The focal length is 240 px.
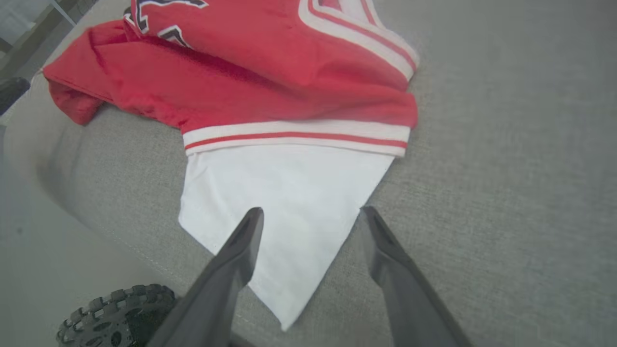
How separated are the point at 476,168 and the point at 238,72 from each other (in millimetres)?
150

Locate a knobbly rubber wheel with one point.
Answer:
(115, 313)

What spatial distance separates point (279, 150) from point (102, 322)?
0.450m

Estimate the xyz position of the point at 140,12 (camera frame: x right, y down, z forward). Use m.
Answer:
(-0.116, -0.111, 0.159)

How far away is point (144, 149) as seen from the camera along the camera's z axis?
210 mm

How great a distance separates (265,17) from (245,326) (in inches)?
7.41

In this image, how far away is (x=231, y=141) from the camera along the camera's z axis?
0.165 m

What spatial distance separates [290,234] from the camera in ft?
0.441

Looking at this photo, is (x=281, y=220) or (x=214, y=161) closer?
(x=281, y=220)

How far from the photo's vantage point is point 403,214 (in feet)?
0.389

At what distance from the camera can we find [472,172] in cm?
11.5

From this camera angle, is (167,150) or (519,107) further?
(167,150)

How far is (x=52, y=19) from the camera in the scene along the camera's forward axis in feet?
5.094

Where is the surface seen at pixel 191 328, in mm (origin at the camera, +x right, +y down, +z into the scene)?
(-27, 37, 56)

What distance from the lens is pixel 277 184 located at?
0.148 metres

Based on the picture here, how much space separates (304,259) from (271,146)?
7.4 centimetres

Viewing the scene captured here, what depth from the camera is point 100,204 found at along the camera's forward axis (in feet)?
0.752

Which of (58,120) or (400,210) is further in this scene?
(58,120)
